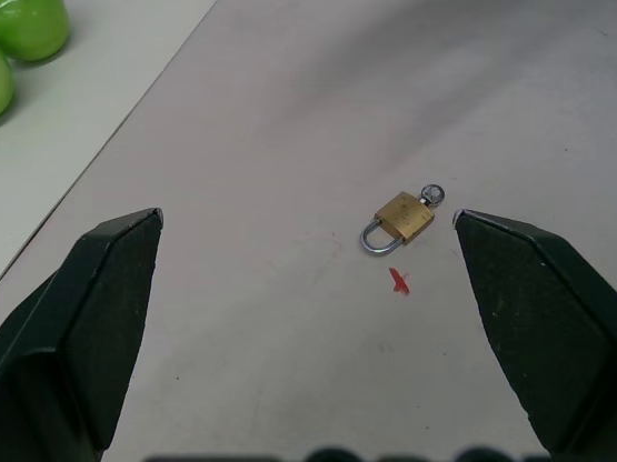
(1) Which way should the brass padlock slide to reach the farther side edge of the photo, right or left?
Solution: Left.
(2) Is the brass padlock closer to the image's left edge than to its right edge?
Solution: No.
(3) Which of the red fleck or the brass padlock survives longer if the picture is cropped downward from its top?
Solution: The red fleck.
